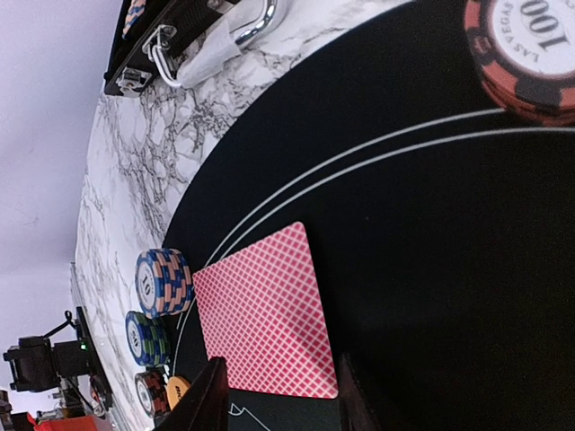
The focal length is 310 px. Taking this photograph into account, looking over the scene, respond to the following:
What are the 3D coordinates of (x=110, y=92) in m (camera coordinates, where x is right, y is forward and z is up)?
(-0.151, 0.233, 0.107)

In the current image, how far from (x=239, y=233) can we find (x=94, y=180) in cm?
33.9

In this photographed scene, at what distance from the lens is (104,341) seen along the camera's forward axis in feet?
1.140

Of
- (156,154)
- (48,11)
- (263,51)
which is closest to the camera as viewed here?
(263,51)

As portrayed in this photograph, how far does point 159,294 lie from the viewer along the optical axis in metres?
0.153

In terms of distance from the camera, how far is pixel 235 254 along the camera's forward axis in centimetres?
13.6

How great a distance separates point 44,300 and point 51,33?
0.569 meters

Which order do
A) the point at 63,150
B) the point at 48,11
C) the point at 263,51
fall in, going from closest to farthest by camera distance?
1. the point at 263,51
2. the point at 48,11
3. the point at 63,150

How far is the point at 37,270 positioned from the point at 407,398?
0.717 meters

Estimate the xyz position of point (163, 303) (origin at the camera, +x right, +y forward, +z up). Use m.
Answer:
(-0.063, 0.155, -0.049)

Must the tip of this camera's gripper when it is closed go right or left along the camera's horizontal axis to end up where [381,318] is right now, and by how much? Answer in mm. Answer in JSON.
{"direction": "right", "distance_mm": 30}

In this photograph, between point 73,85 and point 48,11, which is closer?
point 48,11

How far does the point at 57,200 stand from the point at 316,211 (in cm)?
57.3

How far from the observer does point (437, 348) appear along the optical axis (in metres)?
0.076

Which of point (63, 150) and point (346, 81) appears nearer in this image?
point (346, 81)

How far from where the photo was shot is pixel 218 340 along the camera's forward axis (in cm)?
14.1

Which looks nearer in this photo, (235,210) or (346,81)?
(346,81)

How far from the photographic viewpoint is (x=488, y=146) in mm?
68

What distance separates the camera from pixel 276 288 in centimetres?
11.6

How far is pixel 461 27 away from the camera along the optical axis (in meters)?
0.070

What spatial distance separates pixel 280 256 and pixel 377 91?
6.8 cm

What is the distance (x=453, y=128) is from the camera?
7.5cm

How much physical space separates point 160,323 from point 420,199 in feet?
0.590

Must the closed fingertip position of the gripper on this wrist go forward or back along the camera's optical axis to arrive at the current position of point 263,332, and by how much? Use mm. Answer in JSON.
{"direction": "forward", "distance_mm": 26}

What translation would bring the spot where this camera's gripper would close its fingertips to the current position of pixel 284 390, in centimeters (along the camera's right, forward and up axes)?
(0.1, 1.4, -1.7)

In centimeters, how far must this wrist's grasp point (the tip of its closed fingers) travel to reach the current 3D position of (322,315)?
2.3

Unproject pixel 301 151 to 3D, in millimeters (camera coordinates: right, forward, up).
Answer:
(8, 114, 23)
